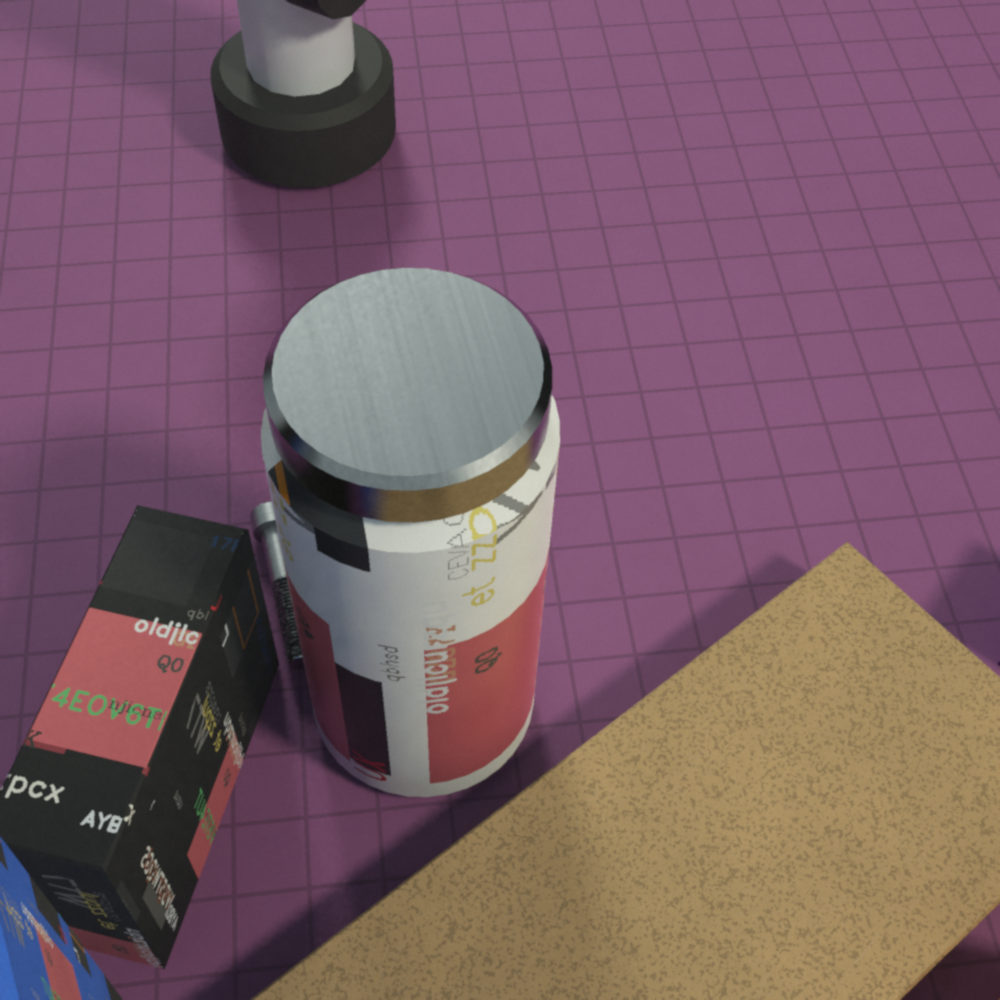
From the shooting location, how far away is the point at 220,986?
13.83 inches

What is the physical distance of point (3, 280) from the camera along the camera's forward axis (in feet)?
1.607

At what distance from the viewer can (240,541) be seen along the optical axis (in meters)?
0.342

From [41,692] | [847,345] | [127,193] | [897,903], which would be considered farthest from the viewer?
[127,193]

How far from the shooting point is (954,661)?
0.382m

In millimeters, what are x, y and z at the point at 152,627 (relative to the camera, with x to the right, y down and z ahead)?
(-83, 31, 327)

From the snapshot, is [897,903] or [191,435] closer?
[897,903]

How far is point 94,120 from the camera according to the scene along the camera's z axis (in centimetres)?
54.0

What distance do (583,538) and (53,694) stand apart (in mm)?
178

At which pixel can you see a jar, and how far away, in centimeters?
[414, 519], 26.8 centimeters

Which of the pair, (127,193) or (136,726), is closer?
(136,726)

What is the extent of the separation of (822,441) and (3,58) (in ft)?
1.203

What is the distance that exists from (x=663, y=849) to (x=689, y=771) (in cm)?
2.3

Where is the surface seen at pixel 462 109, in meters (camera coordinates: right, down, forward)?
(-0.015, -0.157, 0.549)

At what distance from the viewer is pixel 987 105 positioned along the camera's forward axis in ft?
1.833

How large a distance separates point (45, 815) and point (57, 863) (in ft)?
0.035

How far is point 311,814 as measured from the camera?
0.378m

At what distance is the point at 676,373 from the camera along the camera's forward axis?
1.551 ft
